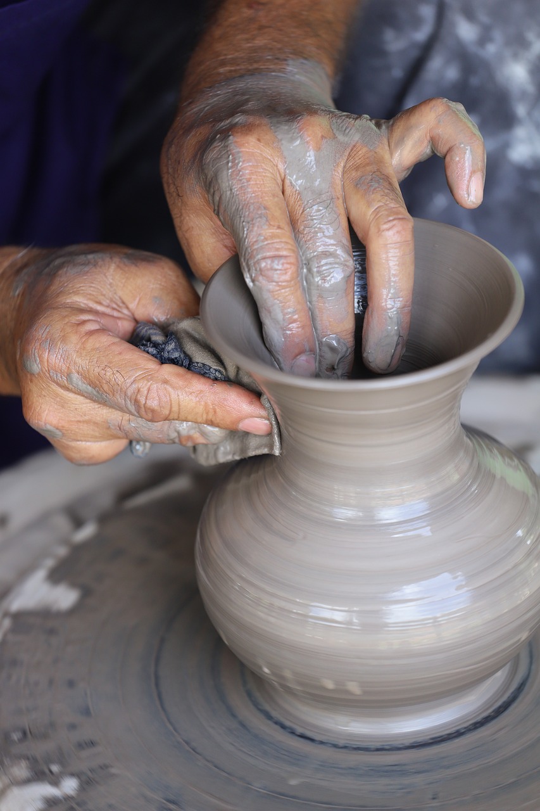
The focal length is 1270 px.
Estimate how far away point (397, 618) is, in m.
0.514
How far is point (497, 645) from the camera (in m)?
0.528
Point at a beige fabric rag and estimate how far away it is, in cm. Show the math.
Location: (215, 367)
Endpoints: (145, 322), (254, 455)
Size in pixels = sqrt((254 - 145)^2 + (455 - 322)^2) = 172 px
Real size: about 8.0 cm
Distance from the camera = focal length * real size / size in pixels = 1270 * 8.0 / 172 = 59.1 cm
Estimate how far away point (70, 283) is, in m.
0.641
